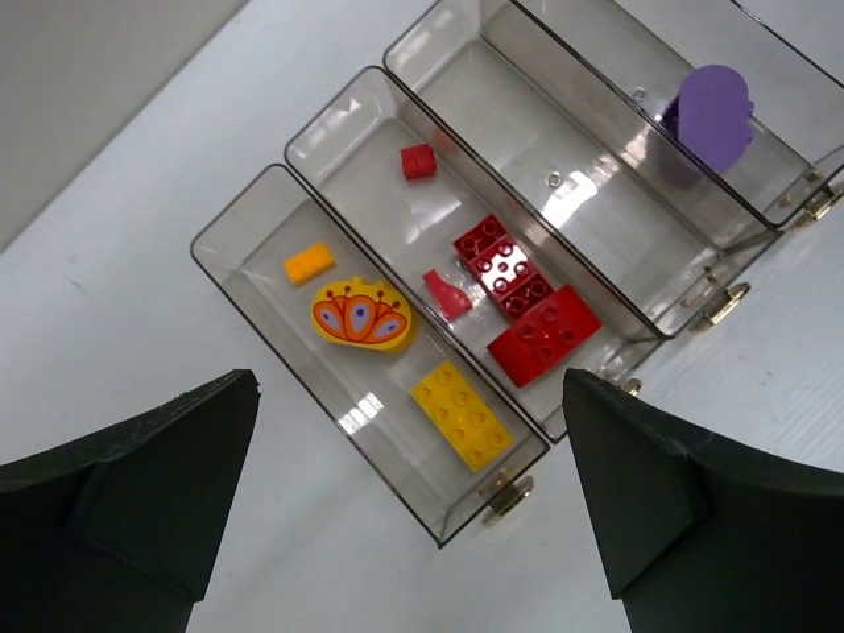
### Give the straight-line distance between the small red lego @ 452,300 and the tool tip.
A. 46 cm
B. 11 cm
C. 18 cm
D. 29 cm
C

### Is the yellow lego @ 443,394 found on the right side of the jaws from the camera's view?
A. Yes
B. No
A

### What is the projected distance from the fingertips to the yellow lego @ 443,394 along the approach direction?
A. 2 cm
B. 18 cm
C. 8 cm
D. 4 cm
C

